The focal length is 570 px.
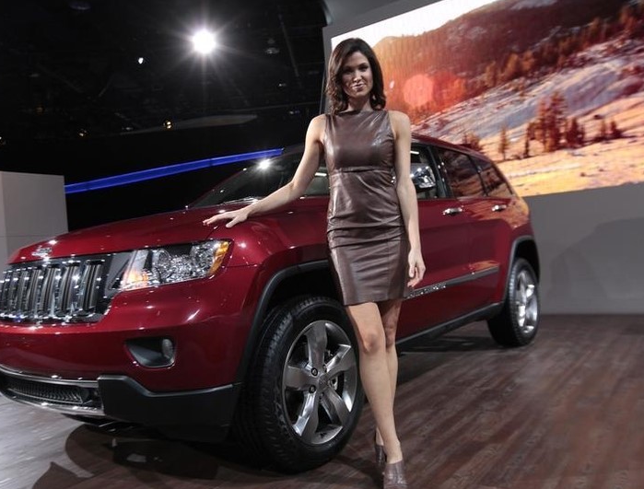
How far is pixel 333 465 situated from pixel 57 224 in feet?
18.1

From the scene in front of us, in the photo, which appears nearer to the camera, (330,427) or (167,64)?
(330,427)

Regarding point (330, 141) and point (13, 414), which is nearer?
point (330, 141)

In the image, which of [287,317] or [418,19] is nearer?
[287,317]

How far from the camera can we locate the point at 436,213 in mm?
3225

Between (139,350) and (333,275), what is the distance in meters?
0.76

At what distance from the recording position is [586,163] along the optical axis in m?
5.80

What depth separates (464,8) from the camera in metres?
6.43

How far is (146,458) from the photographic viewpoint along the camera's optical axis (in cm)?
267

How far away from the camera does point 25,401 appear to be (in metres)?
2.35

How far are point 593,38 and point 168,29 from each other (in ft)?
21.6

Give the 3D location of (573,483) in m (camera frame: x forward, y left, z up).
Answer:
(2.14, -0.93, -0.88)

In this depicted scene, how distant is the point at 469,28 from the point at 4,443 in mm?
5917

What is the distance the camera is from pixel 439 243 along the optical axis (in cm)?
322

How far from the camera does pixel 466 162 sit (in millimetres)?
4004

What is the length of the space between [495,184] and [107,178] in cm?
1338

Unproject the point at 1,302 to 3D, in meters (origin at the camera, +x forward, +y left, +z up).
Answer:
(2.58, 1.47, -0.27)

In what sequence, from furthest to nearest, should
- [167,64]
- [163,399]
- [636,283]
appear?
[167,64], [636,283], [163,399]

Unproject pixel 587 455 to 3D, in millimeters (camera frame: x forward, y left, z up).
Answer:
(2377, -1091, -868)

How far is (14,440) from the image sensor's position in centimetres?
308

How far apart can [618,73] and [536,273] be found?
7.53 ft

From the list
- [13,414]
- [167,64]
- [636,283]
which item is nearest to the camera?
[13,414]

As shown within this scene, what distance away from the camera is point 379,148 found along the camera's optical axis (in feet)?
6.82
